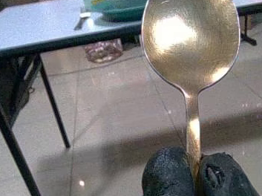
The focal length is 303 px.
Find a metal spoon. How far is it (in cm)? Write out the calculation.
Location: (189, 28)
Endpoints: (162, 78), (238, 47)
Span in the image = √((238 − 162)² + (78 − 47)²) = 82 px
Physical span ≈ 3.2 cm
Depth = focal length × physical span / span in the image = 303 × 3.2 / 82 = 11.8 cm
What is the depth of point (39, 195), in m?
0.914
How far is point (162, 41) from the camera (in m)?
0.119
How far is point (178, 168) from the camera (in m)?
0.081
